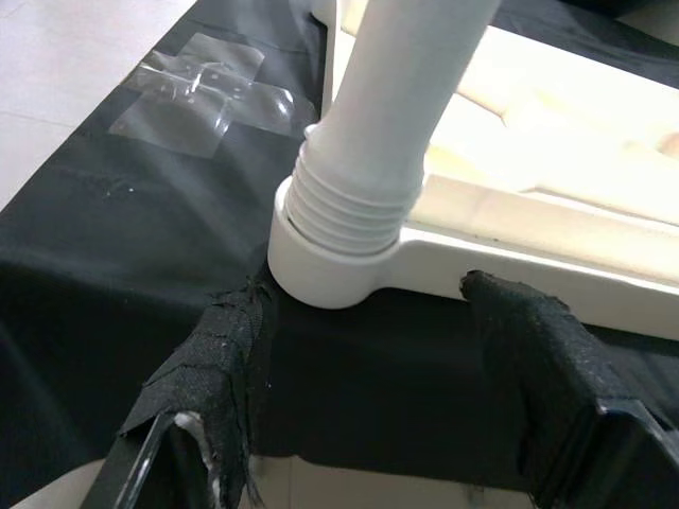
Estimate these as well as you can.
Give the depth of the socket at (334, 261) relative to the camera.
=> 16 cm
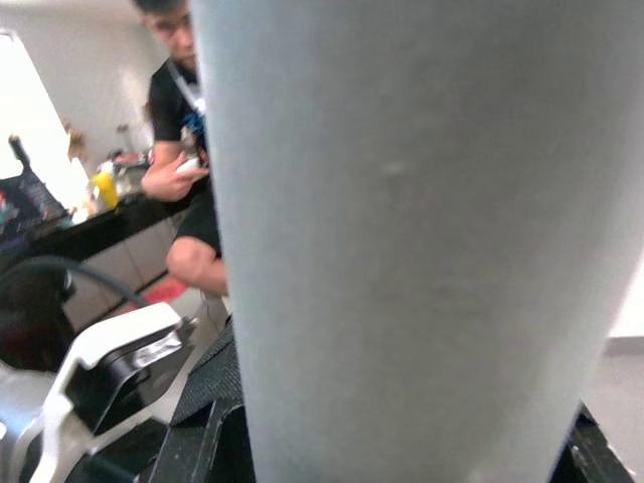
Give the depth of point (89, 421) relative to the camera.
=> 17 cm
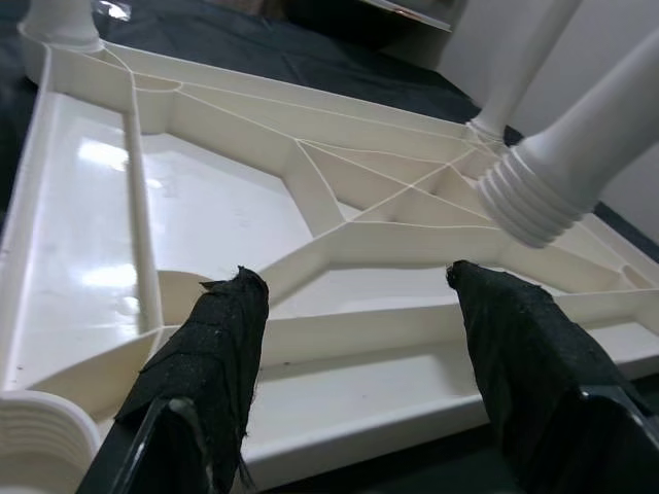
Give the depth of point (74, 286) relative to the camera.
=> 17 cm
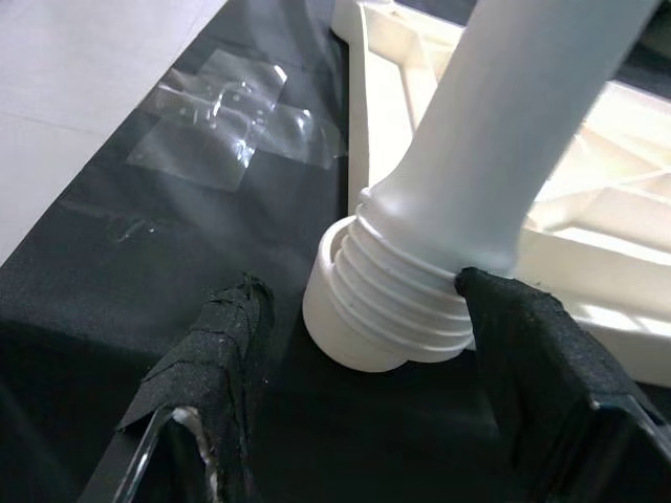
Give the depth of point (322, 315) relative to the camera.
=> 14 cm
